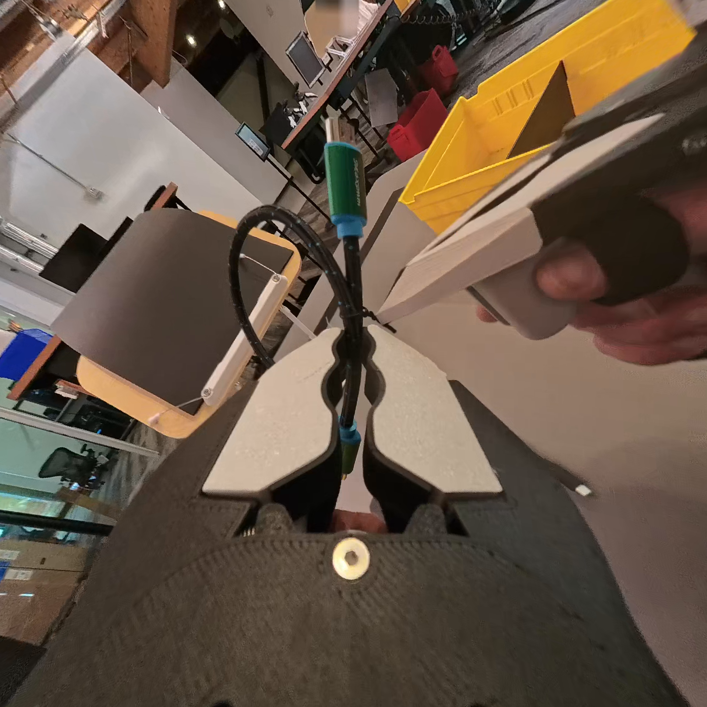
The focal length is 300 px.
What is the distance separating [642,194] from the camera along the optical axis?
0.091m

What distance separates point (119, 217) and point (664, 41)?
15.956 ft

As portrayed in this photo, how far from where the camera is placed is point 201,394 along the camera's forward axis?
41.0 cm

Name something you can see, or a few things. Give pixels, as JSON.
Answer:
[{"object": "black tie", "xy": [354, 314]}]

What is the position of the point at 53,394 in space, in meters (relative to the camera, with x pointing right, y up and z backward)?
(-4.859, -0.658, -4.800)

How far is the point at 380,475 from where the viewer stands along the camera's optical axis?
0.069m

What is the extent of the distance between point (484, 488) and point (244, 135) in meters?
3.501

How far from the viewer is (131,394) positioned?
0.423 m

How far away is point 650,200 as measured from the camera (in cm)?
9.1

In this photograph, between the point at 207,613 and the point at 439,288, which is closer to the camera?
the point at 207,613

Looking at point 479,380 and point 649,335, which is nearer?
point 649,335

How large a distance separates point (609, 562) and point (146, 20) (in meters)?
7.755

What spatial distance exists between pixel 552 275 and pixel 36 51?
4624 millimetres

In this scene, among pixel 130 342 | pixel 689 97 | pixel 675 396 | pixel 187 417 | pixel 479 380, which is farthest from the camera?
pixel 130 342

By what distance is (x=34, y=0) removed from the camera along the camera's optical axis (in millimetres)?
2457

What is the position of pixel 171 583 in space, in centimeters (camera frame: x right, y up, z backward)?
(-2.8, -3.6, -4.6)

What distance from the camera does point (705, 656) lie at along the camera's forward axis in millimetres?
154

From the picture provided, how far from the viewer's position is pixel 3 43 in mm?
2569
